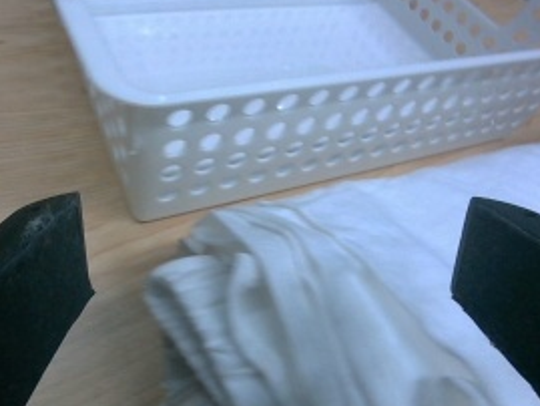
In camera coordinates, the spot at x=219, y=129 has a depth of 0.164 metres.
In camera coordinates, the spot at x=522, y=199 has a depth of 0.186 metres.
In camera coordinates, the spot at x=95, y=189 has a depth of 0.203 metres.
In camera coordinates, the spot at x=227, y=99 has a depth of 0.152 metres.
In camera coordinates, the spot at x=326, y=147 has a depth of 0.217 metres.
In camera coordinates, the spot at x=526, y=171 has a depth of 0.196 metres.
